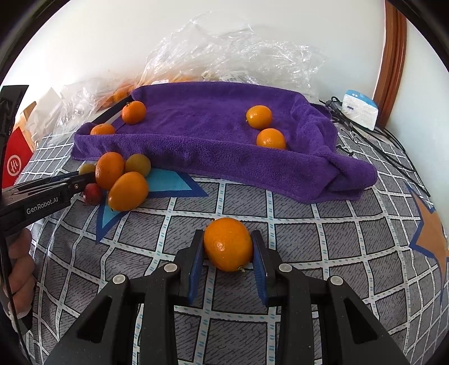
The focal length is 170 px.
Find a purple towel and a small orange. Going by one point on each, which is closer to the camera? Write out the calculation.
Purple towel: pixel (194, 128), depth: about 21.7 cm
Small orange: pixel (270, 137), depth: about 16.5 cm
Comparison: 16.5 < 21.7
Answer: small orange
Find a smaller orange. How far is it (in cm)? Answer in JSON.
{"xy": [105, 128], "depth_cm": 18.8}
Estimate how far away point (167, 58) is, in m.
0.319
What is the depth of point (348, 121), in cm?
25.7
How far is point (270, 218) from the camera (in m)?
0.137
